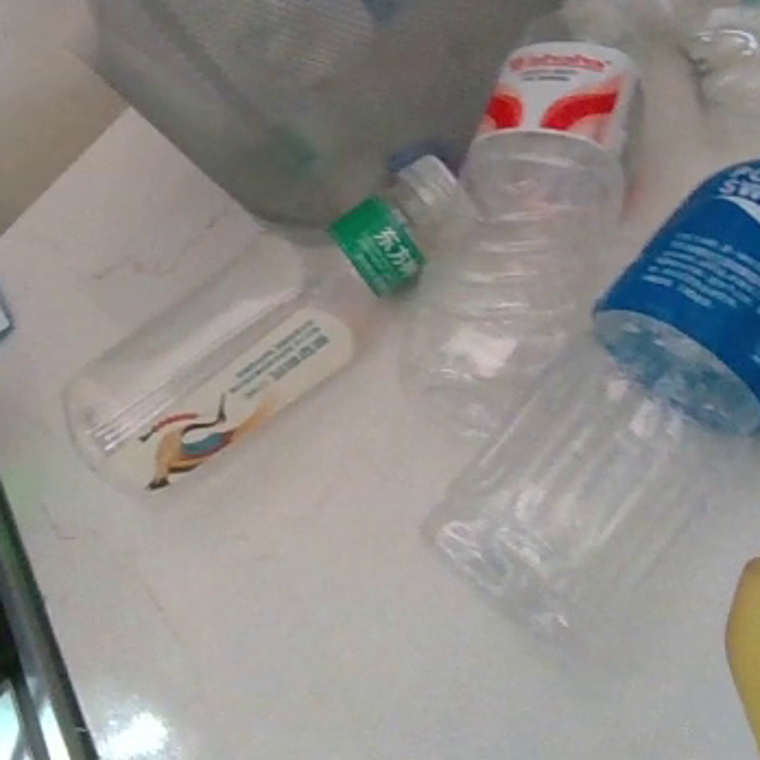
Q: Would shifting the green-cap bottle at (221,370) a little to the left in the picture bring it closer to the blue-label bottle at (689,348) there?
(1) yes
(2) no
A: 2
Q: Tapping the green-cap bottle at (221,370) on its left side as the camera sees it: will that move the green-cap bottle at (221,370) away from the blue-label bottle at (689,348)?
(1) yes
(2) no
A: 2
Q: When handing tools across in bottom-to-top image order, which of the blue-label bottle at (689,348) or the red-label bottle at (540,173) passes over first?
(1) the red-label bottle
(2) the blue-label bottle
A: 2
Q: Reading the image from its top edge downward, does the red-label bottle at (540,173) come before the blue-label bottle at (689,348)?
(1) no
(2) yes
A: 2
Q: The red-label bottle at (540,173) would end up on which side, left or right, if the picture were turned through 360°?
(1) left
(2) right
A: 2
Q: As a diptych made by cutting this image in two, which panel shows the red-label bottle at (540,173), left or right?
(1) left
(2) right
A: 2
